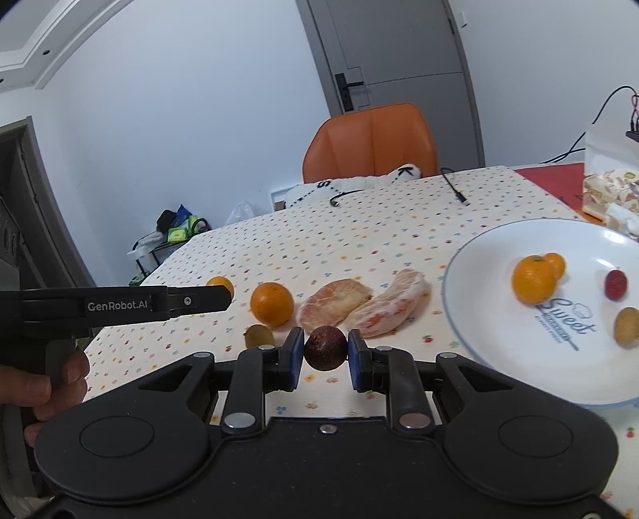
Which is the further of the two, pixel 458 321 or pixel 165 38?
pixel 165 38

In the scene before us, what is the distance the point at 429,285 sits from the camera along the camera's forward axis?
10.50 inches

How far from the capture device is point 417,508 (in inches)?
1.32

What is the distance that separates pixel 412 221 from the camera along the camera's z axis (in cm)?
39.4

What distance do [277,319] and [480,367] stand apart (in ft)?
0.680

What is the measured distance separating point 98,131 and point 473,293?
2.592 m

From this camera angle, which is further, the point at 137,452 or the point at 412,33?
the point at 412,33

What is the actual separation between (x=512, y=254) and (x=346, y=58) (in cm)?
165.0

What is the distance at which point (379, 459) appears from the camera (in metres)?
0.046

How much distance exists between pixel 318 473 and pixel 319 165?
3.364ft

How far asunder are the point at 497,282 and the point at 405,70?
1665 mm

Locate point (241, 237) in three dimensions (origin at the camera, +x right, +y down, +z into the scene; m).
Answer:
(-0.163, -0.048, 0.539)

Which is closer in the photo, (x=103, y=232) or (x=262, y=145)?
(x=262, y=145)

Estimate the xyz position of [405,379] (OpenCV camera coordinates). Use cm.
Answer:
(2.1, 3.2, 7.6)

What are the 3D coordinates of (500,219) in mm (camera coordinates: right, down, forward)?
(220, -56, 333)

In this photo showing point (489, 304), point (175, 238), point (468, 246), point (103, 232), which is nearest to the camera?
point (489, 304)

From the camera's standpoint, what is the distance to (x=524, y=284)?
0.613 ft

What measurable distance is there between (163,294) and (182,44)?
207.0 cm

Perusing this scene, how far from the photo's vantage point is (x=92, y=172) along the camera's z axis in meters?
1.784

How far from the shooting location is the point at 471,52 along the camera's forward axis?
4.010ft

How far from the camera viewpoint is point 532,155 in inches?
40.60

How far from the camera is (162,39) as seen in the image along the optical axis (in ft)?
4.342

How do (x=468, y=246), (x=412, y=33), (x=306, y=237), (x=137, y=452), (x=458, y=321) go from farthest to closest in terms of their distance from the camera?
(x=412, y=33) > (x=306, y=237) > (x=468, y=246) > (x=458, y=321) > (x=137, y=452)
